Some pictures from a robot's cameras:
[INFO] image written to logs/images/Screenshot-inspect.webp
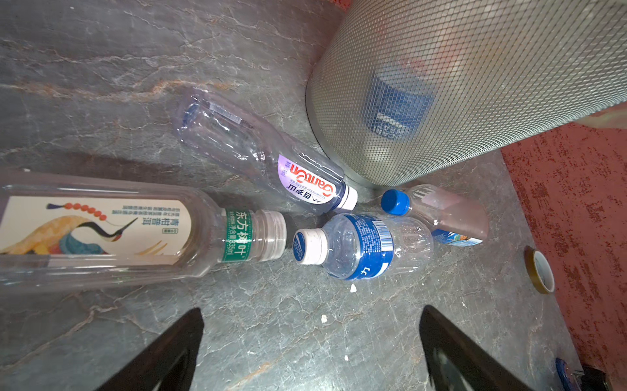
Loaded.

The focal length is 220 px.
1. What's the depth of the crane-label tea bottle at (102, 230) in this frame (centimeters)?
That's 11.7 centimetres.
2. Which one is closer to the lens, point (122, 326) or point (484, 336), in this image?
That's point (122, 326).
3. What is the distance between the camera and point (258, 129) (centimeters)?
I'd say 19.2 centimetres.
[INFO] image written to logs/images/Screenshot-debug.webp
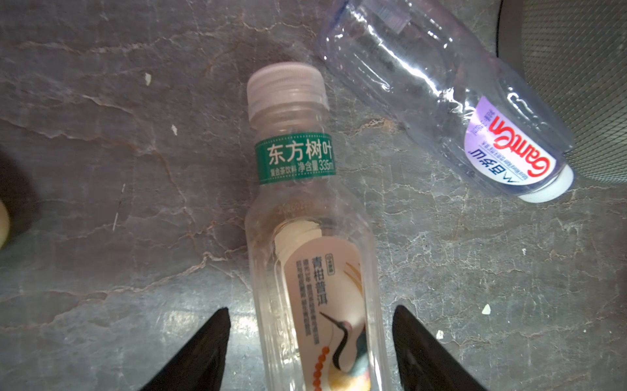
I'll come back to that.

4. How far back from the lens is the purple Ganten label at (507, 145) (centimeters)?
It's 11.9 centimetres away.
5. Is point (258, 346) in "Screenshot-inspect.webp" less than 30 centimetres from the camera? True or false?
true
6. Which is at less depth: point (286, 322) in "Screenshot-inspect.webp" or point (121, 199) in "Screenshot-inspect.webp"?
Point (121, 199) in "Screenshot-inspect.webp" sits closer.
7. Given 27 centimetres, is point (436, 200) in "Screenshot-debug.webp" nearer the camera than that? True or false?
true
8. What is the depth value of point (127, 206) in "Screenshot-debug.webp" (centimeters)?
Looks like 12.4 centimetres.
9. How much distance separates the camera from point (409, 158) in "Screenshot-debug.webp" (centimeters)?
Around 16.4 centimetres.
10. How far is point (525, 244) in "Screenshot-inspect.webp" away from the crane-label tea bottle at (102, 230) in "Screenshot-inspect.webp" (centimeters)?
Approximately 75.5 centimetres.
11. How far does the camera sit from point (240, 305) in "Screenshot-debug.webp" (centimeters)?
Maybe 13.9 centimetres.
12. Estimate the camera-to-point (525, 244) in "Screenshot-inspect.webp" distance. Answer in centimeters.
It's about 52.7 centimetres away.
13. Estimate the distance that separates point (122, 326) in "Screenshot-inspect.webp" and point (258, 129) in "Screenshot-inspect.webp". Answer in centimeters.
The distance is about 16.8 centimetres.
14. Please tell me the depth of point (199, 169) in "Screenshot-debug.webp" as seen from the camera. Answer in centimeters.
Approximately 13.2 centimetres.
